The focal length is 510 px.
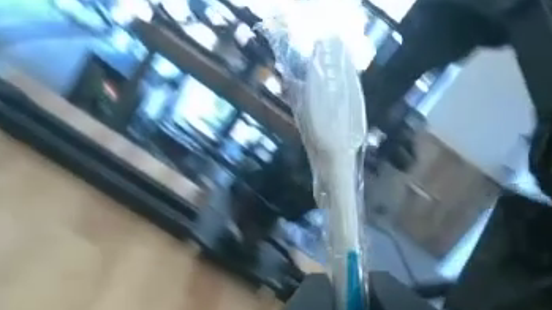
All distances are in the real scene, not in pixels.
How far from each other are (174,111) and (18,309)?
2.649 metres

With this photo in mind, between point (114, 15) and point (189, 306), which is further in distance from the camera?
point (114, 15)

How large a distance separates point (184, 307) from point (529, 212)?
377 millimetres

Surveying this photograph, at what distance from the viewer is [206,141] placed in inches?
119.01

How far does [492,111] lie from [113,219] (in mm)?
4028

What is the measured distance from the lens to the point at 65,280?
0.436 metres

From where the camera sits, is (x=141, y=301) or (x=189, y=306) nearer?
(x=141, y=301)

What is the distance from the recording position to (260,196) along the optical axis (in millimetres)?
622

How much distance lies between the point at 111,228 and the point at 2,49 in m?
2.867

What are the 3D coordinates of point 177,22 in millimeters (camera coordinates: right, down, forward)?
(-374, -504, 2037)

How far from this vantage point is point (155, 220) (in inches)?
24.18

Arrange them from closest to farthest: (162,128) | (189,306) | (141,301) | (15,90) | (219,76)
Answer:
1. (141,301)
2. (189,306)
3. (15,90)
4. (219,76)
5. (162,128)

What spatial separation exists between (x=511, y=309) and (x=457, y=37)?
0.372 meters

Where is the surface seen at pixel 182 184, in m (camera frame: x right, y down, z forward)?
(-0.134, 0.044, 0.752)

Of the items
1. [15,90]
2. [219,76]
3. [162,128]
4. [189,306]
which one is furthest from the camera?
[162,128]

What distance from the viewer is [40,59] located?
321.7 cm

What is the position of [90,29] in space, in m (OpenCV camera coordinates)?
(-1.422, -0.962, 4.111)

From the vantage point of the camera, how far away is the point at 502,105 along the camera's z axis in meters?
4.071

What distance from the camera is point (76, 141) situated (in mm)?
644

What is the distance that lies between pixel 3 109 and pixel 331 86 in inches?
23.49

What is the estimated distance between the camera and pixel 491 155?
411.9cm

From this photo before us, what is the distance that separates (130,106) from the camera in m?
1.859
